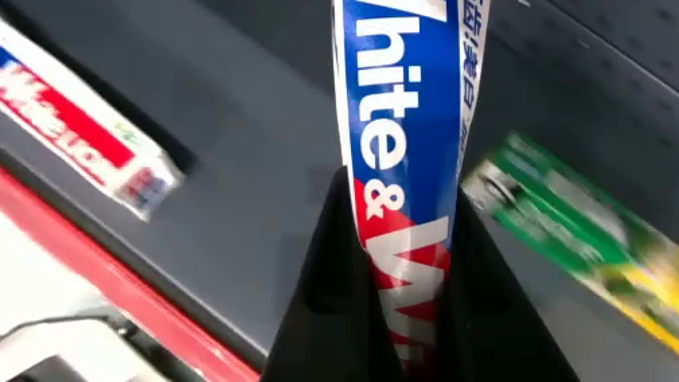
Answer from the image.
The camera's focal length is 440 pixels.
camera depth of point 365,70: 7.8 cm.
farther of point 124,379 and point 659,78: Point 124,379.
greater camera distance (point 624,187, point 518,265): Point 624,187.
